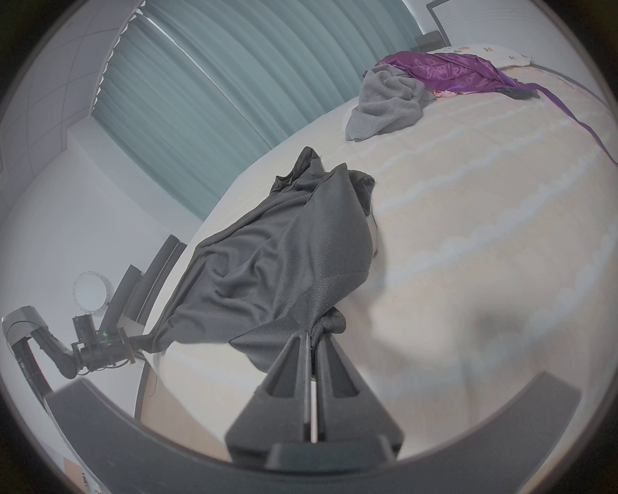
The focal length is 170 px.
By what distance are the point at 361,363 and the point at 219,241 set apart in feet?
1.413

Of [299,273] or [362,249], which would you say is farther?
[299,273]

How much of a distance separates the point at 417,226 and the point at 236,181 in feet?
4.409

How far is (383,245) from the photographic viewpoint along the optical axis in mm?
140

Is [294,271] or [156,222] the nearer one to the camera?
[294,271]

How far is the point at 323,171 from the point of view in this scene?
285mm

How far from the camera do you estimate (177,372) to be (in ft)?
0.661

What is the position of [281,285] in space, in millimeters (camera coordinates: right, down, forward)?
(-26, 36, 154)

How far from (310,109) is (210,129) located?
1.004 meters

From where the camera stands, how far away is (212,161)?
1569 mm

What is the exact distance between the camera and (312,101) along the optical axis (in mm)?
1113

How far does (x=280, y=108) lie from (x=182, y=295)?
1554mm

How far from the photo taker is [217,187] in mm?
1836

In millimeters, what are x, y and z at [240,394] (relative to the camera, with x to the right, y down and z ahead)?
(-68, 148, 126)

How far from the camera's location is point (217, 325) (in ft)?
0.639

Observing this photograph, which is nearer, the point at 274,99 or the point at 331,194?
the point at 331,194

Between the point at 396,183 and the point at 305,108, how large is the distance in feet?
4.883

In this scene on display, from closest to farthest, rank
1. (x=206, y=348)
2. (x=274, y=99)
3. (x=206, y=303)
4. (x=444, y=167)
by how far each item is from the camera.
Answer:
(x=444, y=167), (x=206, y=348), (x=206, y=303), (x=274, y=99)

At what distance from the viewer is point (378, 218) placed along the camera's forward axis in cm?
16.0

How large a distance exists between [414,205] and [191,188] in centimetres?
248.2

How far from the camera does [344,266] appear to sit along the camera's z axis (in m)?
0.115

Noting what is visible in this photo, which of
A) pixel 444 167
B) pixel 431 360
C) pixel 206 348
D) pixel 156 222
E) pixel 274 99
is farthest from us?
pixel 156 222

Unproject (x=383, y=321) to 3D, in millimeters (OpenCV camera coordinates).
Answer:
(52, 52, 105)
